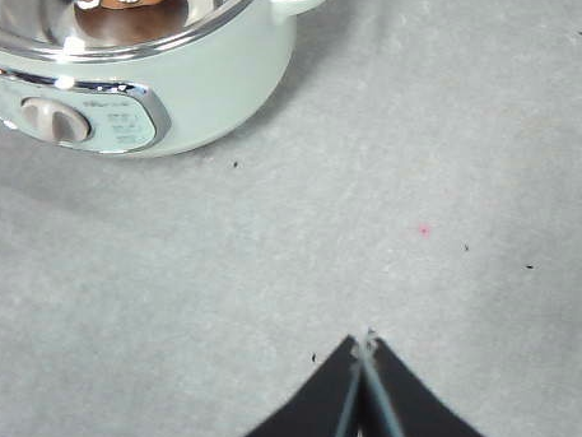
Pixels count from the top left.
The true width of the knob is 0.037 m.
Judging by eye, the pot is 0.351 m from the camera.
The knob lies at roughly 0.357 m from the camera.
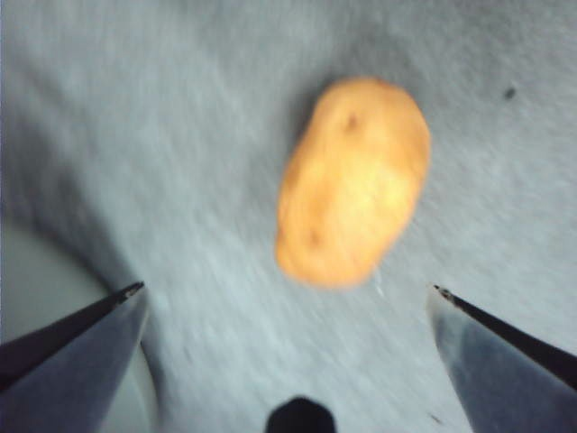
The true width of the potato is 0.057 m.
Judging by eye, the potato is 0.161 m from the camera.
